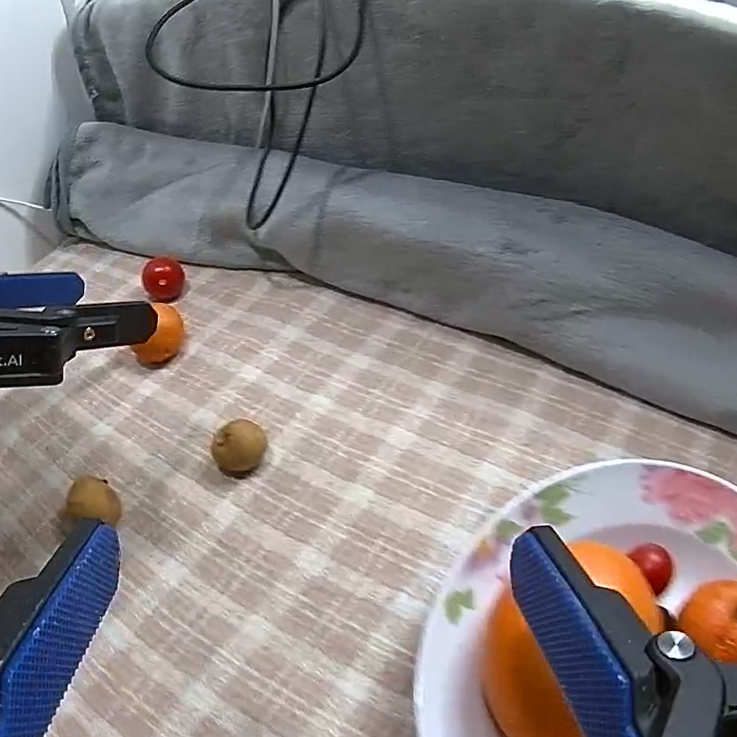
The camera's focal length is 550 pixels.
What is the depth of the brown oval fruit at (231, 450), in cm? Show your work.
Real size ≈ 2.9 cm
Opposite edges: (213, 460), (265, 434)
Size in the image = √((265 - 213)² + (460 - 434)²) = 58 px
Depth = focal length · real size / size in the image = 550 · 2.9 / 58 = 27.5 cm
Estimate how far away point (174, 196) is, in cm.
40.1
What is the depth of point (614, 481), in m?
0.203
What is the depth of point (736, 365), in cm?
22.7
